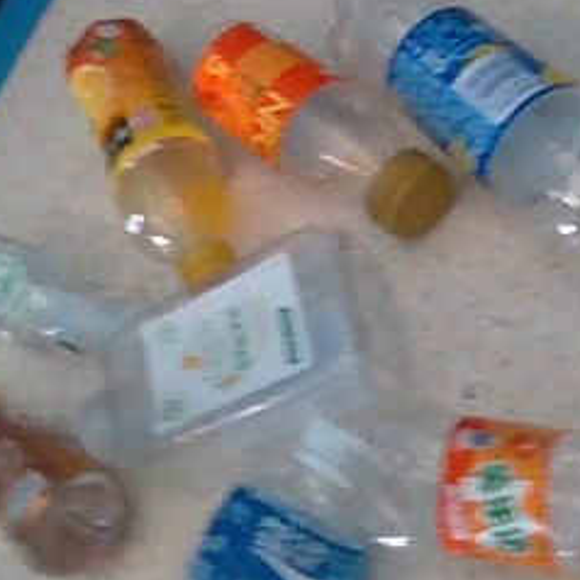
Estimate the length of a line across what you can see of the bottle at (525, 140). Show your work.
True span ~ 5.2 cm
Endpoints: (487, 188), (571, 86)
Span in pixels = sqrt((571 - 487)**2 + (188 - 86)**2) = 132 px
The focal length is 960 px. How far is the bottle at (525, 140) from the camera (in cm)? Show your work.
Depth = focal length * true span / span in pixels = 960 * 5.2 / 132 = 37.8 cm
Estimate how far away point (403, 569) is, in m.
0.408
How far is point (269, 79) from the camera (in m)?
0.476
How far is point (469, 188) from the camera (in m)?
0.458
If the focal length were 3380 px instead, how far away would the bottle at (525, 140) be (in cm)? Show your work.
Depth = focal length * true span / span in pixels = 3380 * 5.2 / 132 = 133.2 cm
